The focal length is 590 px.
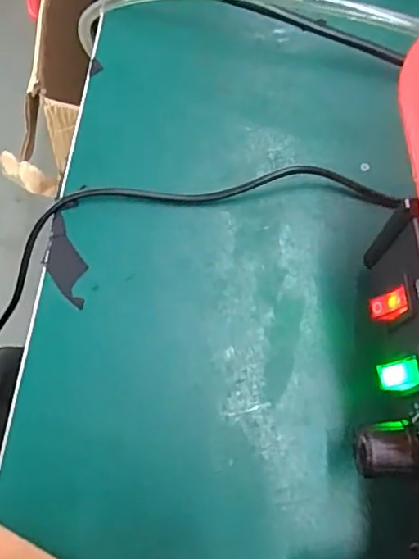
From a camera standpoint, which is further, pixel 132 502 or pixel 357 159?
pixel 357 159

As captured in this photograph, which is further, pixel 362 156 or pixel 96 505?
pixel 362 156

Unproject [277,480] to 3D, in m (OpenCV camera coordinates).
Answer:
(0.024, 0.071, 0.226)

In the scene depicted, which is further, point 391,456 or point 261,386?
point 261,386

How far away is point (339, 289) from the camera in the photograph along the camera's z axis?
0.246m

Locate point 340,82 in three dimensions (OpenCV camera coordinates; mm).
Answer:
(64, -96, 280)

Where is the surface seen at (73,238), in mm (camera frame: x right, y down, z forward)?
(-58, -18, 251)

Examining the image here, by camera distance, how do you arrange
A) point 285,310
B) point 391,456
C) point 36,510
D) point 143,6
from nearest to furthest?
point 391,456 → point 36,510 → point 285,310 → point 143,6

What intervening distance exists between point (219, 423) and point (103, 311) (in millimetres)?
62

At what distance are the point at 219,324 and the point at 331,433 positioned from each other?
57mm

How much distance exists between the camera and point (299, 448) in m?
0.229

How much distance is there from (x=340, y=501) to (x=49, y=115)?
531 millimetres

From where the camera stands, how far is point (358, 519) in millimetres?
222

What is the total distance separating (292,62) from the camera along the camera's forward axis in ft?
0.922

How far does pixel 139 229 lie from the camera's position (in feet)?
0.833

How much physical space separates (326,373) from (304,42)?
0.160 m

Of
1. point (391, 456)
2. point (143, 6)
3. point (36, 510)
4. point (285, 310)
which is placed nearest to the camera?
point (391, 456)

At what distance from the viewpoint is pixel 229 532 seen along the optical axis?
0.728 feet

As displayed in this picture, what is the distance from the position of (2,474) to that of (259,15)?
0.226 metres

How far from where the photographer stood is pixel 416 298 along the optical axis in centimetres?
19.3

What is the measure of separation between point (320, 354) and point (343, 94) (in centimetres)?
12.5

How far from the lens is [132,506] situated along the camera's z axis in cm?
22.3

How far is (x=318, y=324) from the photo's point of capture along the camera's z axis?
0.796ft
